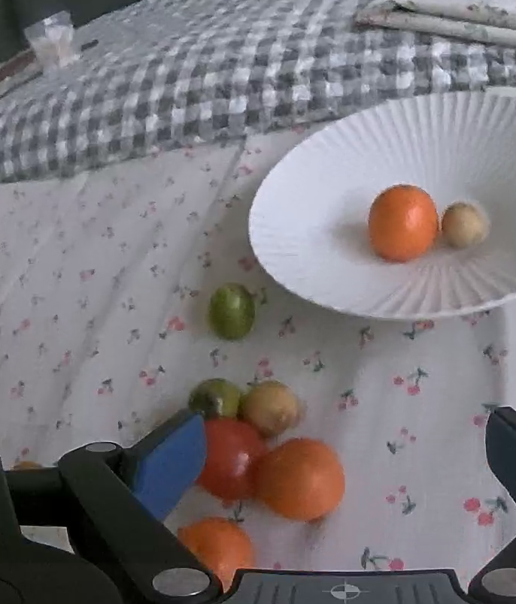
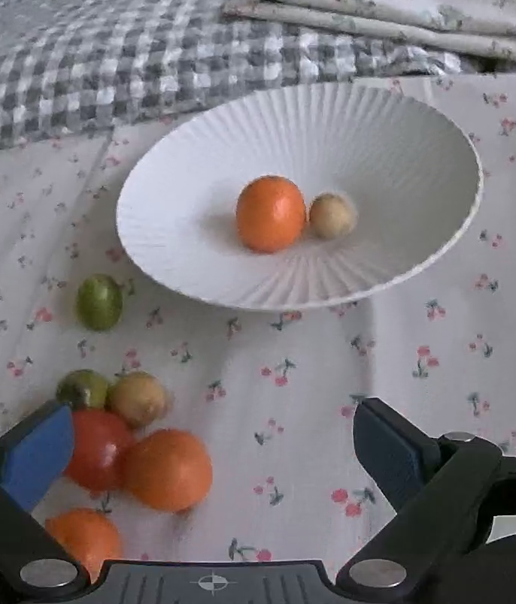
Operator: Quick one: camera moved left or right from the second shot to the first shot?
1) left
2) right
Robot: 1
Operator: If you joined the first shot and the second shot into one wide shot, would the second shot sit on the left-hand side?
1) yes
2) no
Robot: 2
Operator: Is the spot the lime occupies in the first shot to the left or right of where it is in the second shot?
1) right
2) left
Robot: 1
